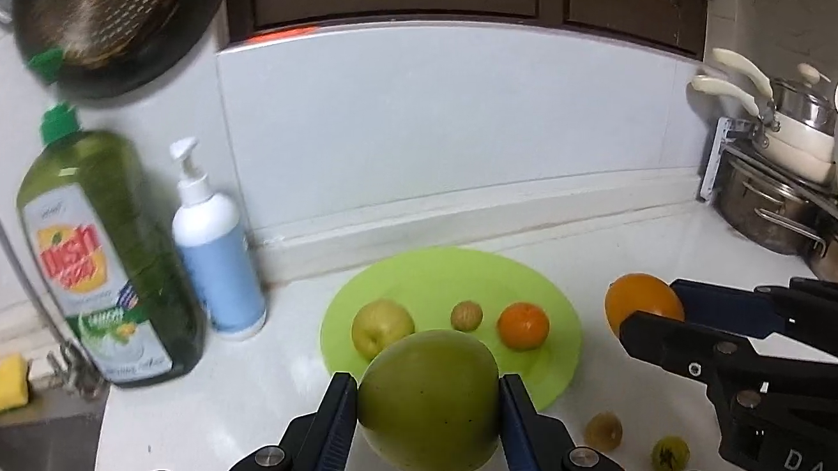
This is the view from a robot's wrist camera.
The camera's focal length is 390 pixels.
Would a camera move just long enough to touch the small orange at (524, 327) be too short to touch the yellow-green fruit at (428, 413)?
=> No.
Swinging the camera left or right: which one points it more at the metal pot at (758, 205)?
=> Right.
